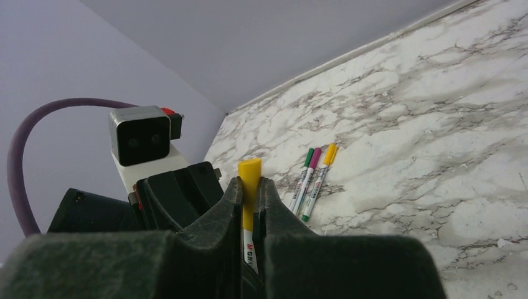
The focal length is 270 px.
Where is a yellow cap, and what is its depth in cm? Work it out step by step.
Position in the image: (332, 149)
Edge pixels: (327, 164), (334, 143)
Apparent span = √((334 - 327)² + (164 - 143)²) = 22 px
Real span ≈ 3.8 cm
Distance = focal length · real span / apparent span = 270 · 3.8 / 22 = 46.6 cm
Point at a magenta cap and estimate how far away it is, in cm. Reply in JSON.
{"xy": [315, 156], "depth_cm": 48.1}
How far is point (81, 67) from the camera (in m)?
0.718
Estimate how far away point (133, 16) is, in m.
0.738
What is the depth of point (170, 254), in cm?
4.0
